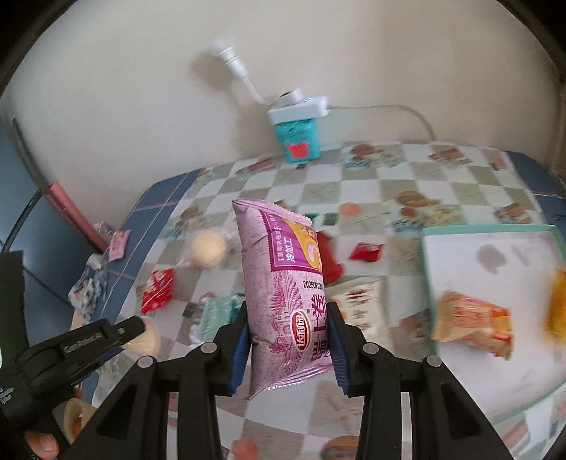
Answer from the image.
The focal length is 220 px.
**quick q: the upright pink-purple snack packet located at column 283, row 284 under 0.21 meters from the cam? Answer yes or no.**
Yes.

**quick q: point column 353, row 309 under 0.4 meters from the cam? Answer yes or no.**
Yes.

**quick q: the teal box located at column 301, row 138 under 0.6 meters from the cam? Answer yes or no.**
Yes.

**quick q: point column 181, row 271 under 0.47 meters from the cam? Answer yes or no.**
Yes.

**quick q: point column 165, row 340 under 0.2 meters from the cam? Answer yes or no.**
No.

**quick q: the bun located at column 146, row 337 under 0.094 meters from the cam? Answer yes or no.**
No.

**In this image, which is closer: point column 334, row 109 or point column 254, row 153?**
Point column 334, row 109.

